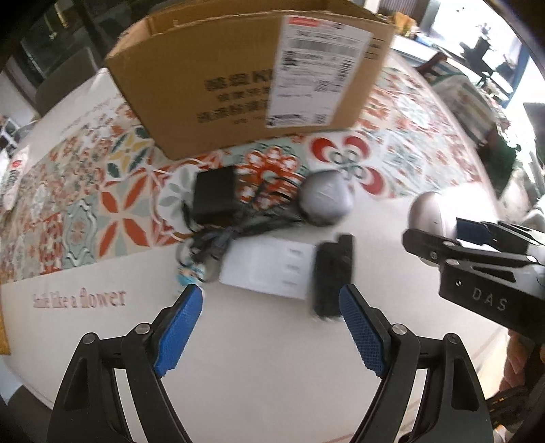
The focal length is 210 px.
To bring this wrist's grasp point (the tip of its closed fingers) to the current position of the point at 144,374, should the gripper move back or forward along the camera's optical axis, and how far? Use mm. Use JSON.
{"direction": "back", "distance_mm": 84}

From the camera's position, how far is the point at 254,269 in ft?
0.57

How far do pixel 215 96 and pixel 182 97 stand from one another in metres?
0.03

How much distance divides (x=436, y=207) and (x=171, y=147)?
25.4cm

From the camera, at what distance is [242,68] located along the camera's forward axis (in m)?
0.12

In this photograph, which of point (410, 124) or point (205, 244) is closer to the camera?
point (205, 244)

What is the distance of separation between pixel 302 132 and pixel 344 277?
166 millimetres

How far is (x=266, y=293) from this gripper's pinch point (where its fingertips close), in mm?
44

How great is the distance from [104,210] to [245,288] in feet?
0.69

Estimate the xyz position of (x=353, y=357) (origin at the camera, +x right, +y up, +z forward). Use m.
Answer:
(0.082, -0.124, 0.168)

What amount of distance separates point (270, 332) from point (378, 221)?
0.16 m

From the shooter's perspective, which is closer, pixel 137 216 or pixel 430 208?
pixel 430 208

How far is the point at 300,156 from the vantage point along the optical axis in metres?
0.22

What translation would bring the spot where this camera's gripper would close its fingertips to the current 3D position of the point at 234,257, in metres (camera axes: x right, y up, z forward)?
(-0.030, 0.013, 0.046)

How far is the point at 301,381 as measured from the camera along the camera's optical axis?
0.534 feet

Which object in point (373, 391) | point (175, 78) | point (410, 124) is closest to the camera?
point (175, 78)

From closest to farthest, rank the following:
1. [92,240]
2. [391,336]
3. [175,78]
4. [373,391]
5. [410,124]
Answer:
[391,336] → [175,78] → [373,391] → [92,240] → [410,124]

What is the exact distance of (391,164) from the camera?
221mm

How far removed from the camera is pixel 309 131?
8.78 inches

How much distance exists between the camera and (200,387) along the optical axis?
159 mm

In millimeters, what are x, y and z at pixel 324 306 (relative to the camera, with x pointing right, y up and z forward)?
(45, -62, 162)

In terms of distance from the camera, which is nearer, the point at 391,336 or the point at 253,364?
the point at 391,336

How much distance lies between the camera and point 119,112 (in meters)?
0.25

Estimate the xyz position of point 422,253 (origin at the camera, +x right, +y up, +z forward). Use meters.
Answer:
(0.106, -0.015, 0.117)

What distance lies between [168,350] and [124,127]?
33.4 centimetres

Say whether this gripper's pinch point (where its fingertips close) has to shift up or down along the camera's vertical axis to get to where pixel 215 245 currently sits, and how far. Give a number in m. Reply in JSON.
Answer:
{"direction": "up", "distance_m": 0.024}

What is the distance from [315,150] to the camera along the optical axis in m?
0.22
